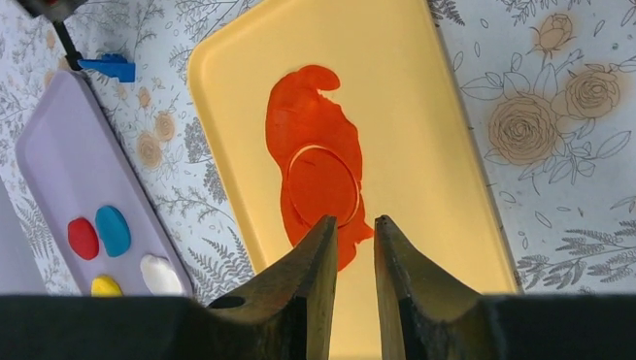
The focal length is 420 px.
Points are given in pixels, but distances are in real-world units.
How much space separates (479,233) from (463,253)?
0.02 metres

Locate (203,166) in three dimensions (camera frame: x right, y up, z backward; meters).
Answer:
(-0.108, 0.013, -0.411)

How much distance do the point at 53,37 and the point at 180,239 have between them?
279 millimetres

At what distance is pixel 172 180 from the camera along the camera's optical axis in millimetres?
444

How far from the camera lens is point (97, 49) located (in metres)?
0.47

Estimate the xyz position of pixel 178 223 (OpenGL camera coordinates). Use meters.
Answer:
(-0.145, -0.046, -0.457)

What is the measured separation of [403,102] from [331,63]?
0.204 feet

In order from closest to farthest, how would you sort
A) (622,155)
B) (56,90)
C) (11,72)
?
1. (622,155)
2. (56,90)
3. (11,72)

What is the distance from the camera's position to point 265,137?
354 mm

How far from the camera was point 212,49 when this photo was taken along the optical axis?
0.36m

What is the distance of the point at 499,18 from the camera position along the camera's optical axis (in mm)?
234

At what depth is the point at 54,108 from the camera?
531 millimetres

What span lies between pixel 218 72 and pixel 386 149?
6.60 inches

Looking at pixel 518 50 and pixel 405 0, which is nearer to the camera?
pixel 518 50

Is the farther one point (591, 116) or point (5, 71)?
point (5, 71)

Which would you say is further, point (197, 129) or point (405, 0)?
point (197, 129)

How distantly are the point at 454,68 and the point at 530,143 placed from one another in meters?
0.07

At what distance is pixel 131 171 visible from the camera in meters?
0.47

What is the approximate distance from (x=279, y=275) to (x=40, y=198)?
2.069 feet

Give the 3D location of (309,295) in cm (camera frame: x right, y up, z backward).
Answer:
(-0.1, -2.2, -8.2)

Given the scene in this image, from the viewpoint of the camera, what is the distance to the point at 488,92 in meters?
0.25

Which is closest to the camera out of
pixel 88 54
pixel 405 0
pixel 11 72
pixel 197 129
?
pixel 405 0

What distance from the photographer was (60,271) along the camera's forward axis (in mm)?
647
